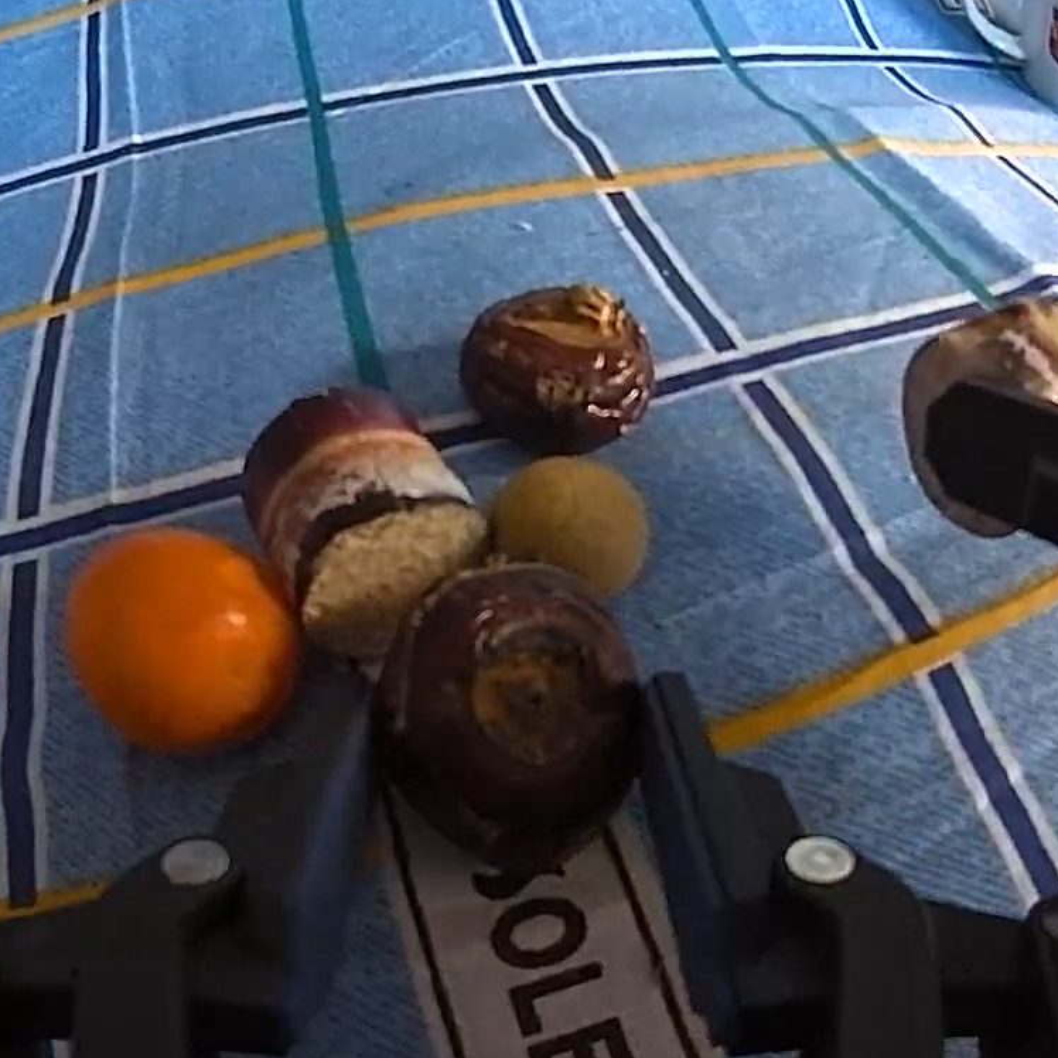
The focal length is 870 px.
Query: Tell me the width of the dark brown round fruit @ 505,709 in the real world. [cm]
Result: 3.8 cm
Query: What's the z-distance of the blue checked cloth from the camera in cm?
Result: 24.3 cm
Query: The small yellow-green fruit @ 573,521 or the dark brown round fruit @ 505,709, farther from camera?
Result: the small yellow-green fruit
